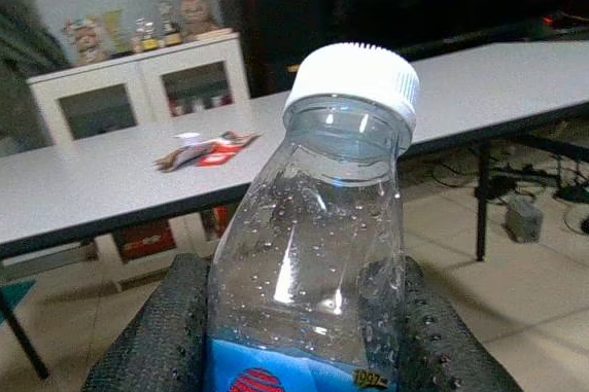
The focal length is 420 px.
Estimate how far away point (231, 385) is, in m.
0.07
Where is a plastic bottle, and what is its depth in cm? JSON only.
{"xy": [306, 280], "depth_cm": 7.4}
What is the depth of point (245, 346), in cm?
6.9
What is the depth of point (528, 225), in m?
1.39
